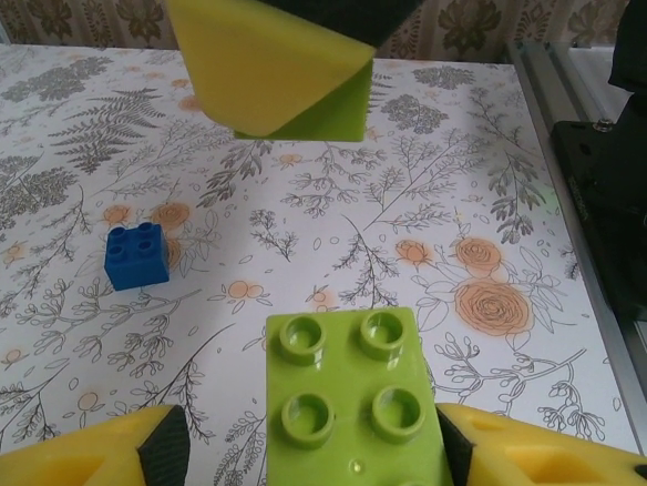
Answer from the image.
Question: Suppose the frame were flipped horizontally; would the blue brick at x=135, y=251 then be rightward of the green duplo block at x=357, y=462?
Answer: yes

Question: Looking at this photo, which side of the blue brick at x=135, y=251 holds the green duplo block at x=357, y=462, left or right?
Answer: right

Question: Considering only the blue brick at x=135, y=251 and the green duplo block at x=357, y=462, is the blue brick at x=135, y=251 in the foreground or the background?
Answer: the background

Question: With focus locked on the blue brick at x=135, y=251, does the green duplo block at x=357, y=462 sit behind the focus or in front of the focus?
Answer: in front of the focus

